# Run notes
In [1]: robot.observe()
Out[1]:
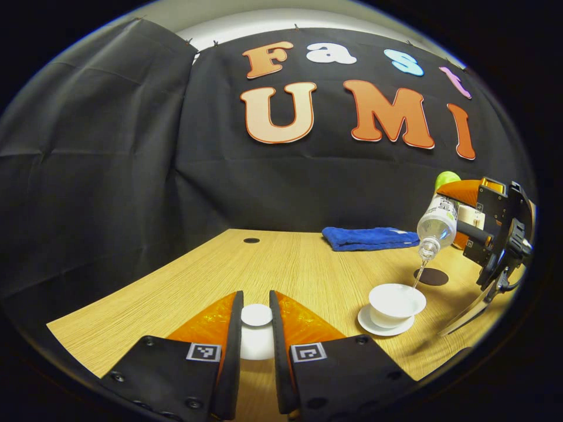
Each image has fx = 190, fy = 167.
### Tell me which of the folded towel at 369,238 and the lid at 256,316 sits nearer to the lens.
The nearer one is the lid.

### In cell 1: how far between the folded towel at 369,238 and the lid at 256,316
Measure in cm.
About 57.9 centimetres, straight-line.

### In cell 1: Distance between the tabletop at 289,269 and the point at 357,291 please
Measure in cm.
Approximately 18.1 centimetres.

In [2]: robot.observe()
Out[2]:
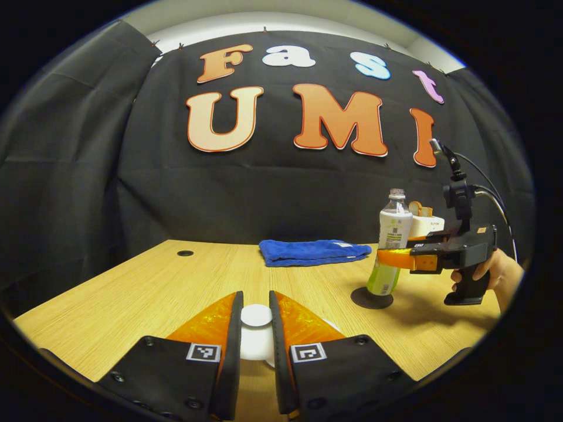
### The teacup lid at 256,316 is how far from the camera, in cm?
About 10.4 centimetres.

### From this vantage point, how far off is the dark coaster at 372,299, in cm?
Somewhere near 33.4 centimetres.

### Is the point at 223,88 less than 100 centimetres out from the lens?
Yes.

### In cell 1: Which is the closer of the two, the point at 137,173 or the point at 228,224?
Closer: the point at 137,173

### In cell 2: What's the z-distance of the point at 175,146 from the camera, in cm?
65.5 centimetres from the camera.

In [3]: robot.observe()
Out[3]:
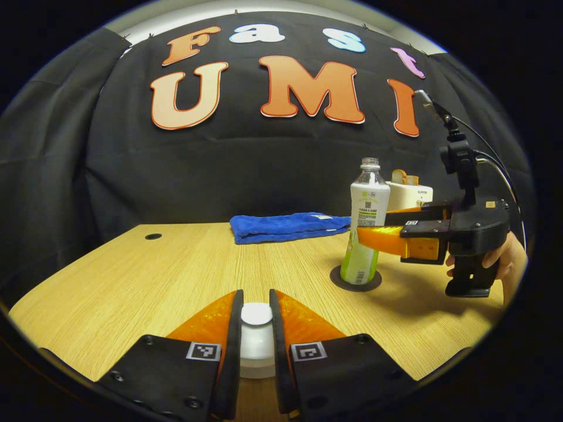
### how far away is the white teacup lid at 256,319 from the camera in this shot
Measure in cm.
Roughly 9.9 centimetres from the viewpoint.

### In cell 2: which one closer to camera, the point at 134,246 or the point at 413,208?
The point at 413,208, it seems.

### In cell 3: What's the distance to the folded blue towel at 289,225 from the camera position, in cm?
Maybe 55.3 centimetres.

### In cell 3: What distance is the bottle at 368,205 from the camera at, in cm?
24.4 centimetres, roughly.

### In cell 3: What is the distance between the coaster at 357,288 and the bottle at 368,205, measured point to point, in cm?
Roughly 16.2 centimetres in a straight line.

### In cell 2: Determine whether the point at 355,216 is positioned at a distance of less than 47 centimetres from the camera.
No.

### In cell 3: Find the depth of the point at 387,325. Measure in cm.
18.1 centimetres, roughly.

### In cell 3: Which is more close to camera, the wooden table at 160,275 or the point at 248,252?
The wooden table at 160,275.

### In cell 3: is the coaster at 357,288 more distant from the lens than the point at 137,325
Yes.

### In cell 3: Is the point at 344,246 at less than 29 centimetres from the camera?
No.

